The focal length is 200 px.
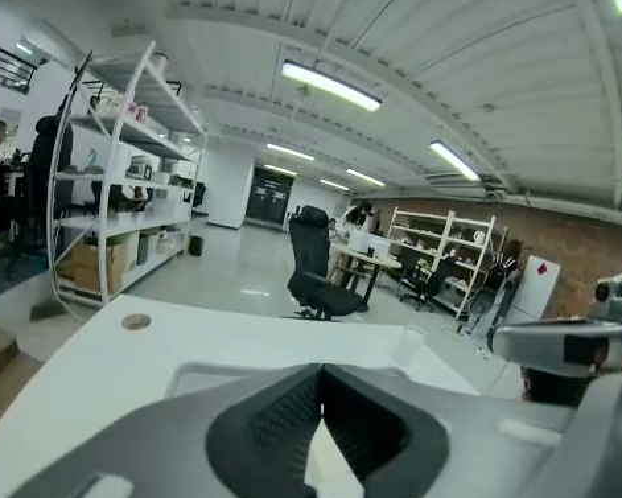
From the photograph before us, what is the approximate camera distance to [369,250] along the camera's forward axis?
2188 mm

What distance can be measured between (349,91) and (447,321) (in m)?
3.47

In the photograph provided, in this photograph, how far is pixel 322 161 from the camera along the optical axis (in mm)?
4762

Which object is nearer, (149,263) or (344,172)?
(149,263)

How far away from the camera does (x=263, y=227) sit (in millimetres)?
5125

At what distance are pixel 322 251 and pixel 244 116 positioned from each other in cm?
382.8

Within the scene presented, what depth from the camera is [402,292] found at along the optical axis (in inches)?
142.42

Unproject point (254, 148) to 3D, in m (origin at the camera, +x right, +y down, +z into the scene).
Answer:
(-1.518, -2.687, 5.019)

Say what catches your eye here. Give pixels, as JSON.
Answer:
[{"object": "plate", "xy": [334, 477]}]

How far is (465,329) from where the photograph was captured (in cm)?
236.6

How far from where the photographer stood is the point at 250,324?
40.7 centimetres

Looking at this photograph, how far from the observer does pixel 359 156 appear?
4.47 metres

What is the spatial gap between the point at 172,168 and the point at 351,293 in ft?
9.56

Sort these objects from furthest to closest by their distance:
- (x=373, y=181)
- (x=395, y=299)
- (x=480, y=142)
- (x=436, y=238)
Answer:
(x=373, y=181) → (x=436, y=238) → (x=395, y=299) → (x=480, y=142)

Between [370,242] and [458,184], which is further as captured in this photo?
[458,184]

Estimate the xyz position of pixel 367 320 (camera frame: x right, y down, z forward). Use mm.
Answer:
(668, 838, 2187)

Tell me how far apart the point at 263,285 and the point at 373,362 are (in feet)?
7.42

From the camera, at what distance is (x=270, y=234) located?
16.817ft
